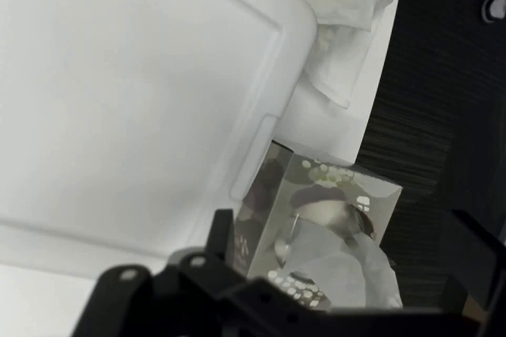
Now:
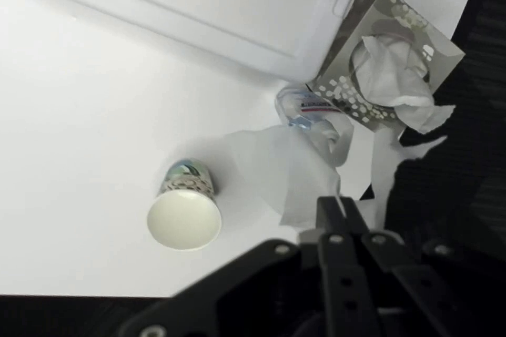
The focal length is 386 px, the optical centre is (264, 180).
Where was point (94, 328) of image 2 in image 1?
out of view
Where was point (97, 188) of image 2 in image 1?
out of view
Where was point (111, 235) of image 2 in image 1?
out of view
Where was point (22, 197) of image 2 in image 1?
out of view
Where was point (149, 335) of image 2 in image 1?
on the gripper
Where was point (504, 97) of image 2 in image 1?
hidden
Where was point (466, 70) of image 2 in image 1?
hidden
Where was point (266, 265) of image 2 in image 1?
on the gripper
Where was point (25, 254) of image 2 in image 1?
out of view
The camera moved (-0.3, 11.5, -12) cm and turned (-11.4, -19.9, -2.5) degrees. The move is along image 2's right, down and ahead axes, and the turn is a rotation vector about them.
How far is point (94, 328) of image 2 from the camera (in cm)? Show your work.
In image 1: out of view, so can't triangulate
Depth: about 149.2 cm
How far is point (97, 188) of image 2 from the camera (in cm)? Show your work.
In image 1: out of view, so can't triangulate
Depth: about 53.3 cm
